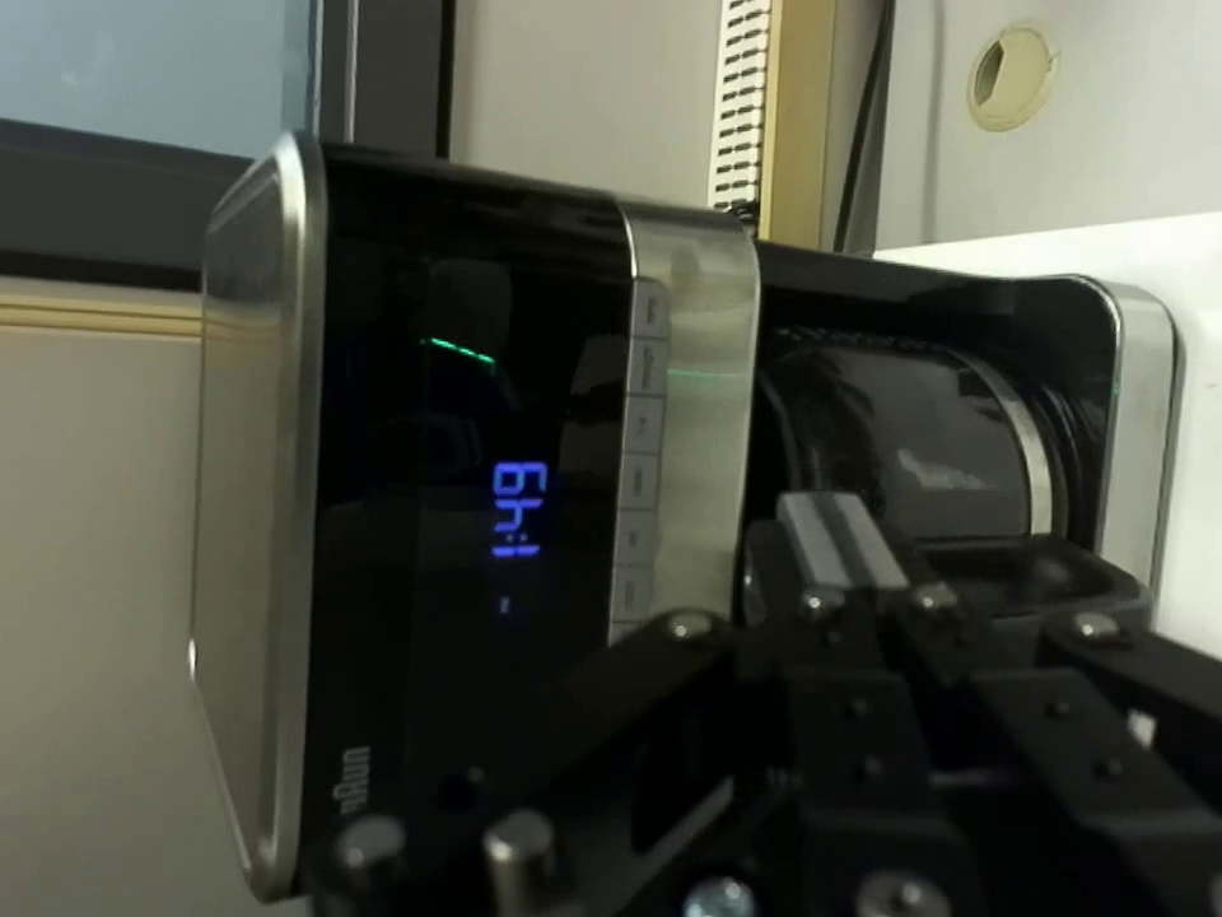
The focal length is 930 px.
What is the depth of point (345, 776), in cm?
23.5
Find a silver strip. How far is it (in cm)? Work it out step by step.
Location: (264, 303)
Endpoints: (243, 859), (268, 158)
Apparent span = sqrt((268 - 243)^2 + (859 - 158)^2) = 701 px
Physical span: about 18.1 cm
Distance from the camera = focal length * physical span / apparent span = 930 * 18.1 / 701 = 24.0 cm
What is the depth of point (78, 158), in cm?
45.8
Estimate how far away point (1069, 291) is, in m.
0.389
